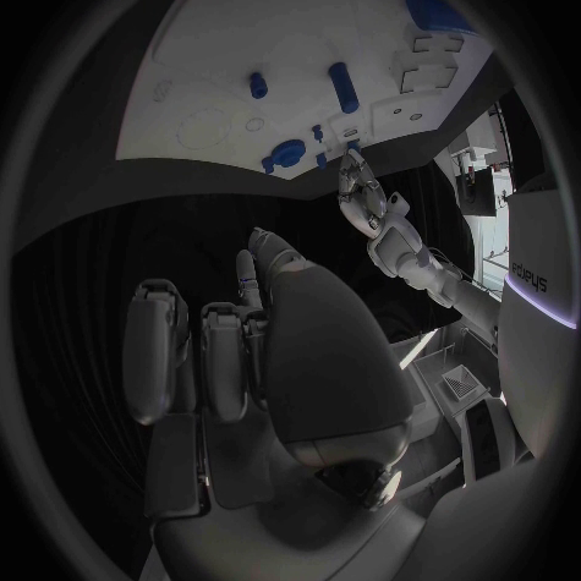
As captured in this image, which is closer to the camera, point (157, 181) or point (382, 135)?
point (157, 181)

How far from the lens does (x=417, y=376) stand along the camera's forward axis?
2016 mm

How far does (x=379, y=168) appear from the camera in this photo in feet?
1.606

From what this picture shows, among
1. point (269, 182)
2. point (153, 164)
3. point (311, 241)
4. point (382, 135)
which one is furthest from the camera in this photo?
point (311, 241)

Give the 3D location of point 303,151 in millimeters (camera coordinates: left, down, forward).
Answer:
(-24, -193, 244)

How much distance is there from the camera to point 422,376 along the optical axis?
6.615ft

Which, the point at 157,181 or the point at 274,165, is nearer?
the point at 157,181

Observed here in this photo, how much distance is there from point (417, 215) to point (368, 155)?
3.839ft

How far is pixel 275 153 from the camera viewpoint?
23.3cm

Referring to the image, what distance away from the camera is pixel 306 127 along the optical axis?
0.197 meters

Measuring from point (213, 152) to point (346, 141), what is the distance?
0.769 feet

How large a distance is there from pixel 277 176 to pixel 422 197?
4.695 ft

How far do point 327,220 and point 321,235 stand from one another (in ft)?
0.286

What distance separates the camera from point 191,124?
0.376 ft

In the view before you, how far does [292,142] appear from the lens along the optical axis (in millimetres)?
222

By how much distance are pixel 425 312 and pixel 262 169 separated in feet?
5.039

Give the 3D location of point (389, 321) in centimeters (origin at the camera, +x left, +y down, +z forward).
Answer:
(-78.2, 19.4, 115.1)

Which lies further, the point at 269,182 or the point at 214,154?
the point at 269,182

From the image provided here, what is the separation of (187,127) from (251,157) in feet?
0.432

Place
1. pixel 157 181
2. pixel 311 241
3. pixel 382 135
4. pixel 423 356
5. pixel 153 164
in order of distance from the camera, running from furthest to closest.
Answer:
pixel 423 356 > pixel 311 241 > pixel 382 135 > pixel 157 181 > pixel 153 164

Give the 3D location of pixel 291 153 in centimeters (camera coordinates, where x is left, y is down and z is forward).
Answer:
(-0.3, -18.4, 23.8)

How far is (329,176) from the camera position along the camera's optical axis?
50.3cm

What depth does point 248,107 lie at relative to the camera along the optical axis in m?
0.127
